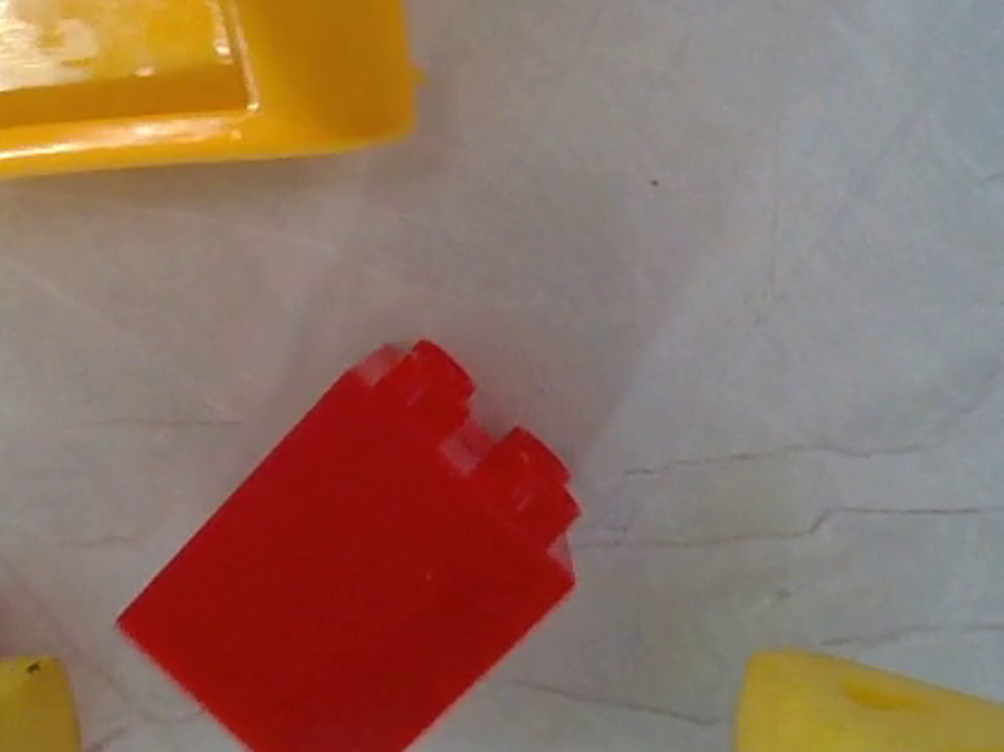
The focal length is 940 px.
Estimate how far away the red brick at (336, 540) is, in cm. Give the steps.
Actual span ~ 3.2 cm
Edge pixels: (258, 467), (482, 677)
Span in the image = sqrt((482 - 258)**2 + (677 - 467)**2) = 307 px
Depth = focal length * actual span / span in the image = 940 * 3.2 / 307 = 9.8 cm
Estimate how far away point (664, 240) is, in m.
0.119
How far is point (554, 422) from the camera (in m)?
0.123
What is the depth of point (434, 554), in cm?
9.6
